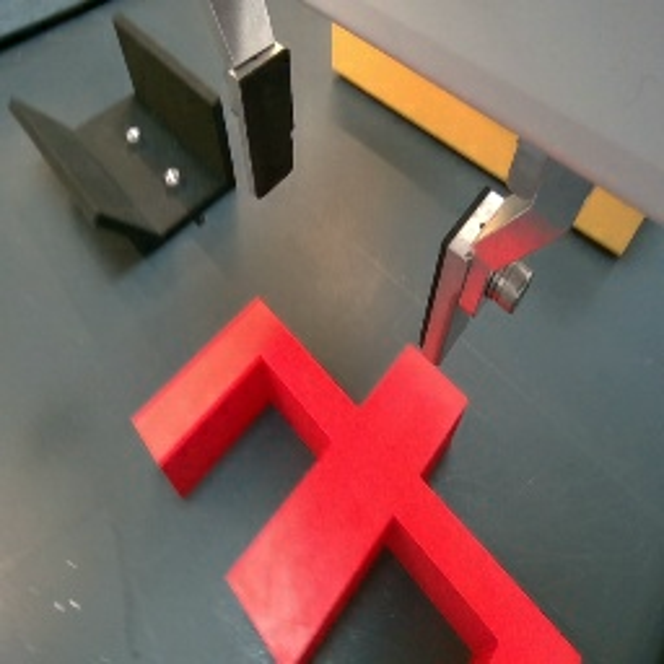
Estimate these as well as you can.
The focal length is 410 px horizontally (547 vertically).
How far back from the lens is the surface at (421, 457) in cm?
around 15.3 cm
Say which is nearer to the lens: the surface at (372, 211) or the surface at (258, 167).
the surface at (258, 167)
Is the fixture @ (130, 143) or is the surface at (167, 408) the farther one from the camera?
the fixture @ (130, 143)
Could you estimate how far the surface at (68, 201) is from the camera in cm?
around 26.9 cm
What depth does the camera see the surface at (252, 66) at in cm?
around 15.5 cm
